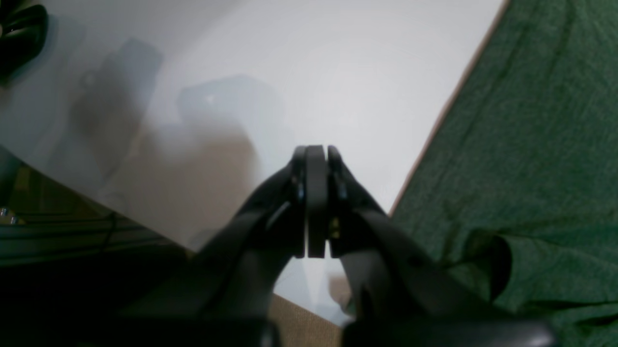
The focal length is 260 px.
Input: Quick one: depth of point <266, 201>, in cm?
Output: Depth: 8.8 centimetres.
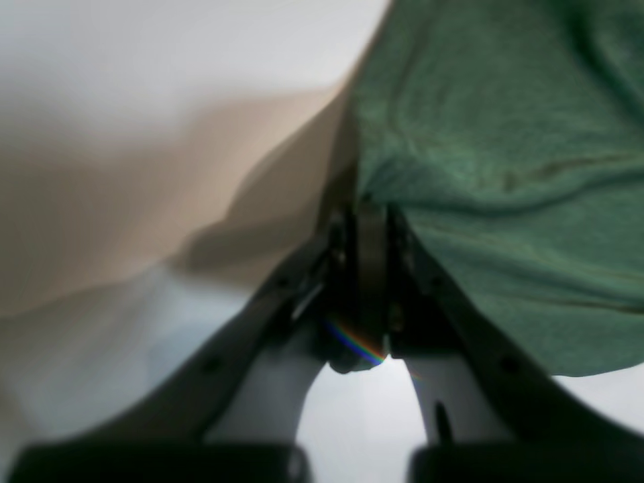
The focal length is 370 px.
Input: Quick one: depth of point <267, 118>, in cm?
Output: Depth: 15.1 centimetres.
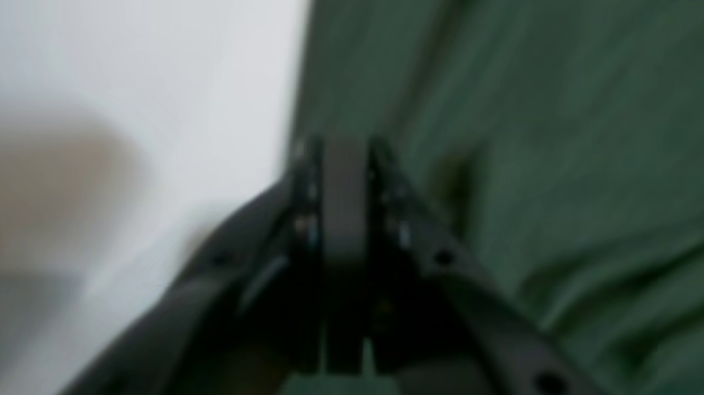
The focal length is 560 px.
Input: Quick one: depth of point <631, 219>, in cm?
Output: Depth: 18.9 centimetres.
